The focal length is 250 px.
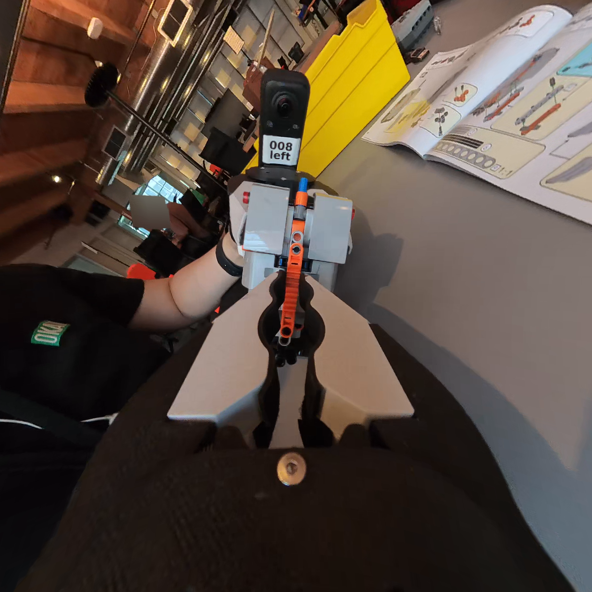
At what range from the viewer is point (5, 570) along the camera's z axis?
0.545ft

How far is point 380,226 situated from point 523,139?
104 millimetres

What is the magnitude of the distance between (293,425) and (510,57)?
0.336m

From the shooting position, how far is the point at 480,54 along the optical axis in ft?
0.726

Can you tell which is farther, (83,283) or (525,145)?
(83,283)

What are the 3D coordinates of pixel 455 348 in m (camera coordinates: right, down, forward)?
(0.083, 0.027, 0.128)

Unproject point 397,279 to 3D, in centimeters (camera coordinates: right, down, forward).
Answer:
(7.4, -1.2, 18.1)

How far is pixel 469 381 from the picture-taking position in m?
0.117

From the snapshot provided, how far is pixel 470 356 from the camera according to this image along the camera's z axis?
0.400 ft

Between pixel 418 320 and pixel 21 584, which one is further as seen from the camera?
pixel 418 320

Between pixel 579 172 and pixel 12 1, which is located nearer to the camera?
pixel 579 172

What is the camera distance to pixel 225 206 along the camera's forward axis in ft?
14.633

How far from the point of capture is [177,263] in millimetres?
2507

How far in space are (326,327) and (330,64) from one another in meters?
0.399

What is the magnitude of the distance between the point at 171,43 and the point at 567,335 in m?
7.197

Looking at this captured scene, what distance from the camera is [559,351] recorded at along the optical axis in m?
0.100

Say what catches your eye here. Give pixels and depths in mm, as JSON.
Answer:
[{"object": "ribbed orange plastic beam", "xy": [291, 288], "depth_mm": 143}, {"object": "smooth matt grey table", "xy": [448, 272], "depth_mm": 154}]

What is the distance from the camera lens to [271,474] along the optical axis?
0.049 metres
